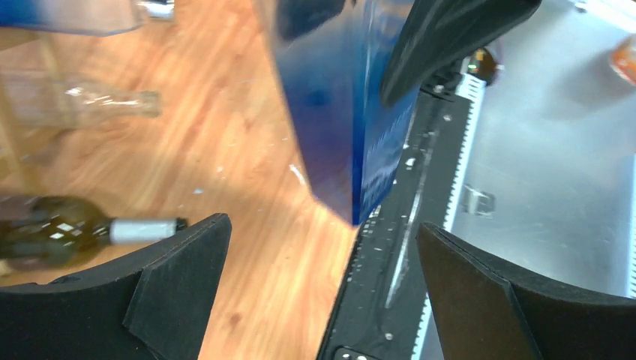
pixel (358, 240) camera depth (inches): 18.3
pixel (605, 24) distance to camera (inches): 26.7
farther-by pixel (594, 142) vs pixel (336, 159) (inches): 16.2
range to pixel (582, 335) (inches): 2.1
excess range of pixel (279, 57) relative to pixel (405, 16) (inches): 1.6
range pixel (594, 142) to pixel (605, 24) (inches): 11.3
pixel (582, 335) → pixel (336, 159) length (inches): 5.7
